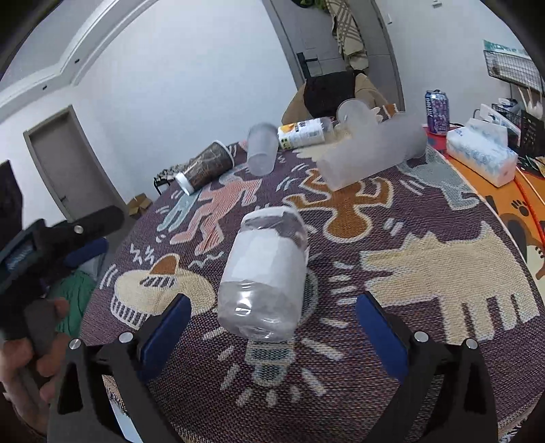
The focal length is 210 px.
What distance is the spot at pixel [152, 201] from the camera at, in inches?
93.9

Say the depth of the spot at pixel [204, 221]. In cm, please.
35.3

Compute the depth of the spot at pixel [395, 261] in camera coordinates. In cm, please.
17.8

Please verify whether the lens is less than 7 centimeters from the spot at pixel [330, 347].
No

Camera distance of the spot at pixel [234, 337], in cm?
17.7

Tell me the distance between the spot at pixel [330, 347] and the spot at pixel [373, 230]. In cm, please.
13.7

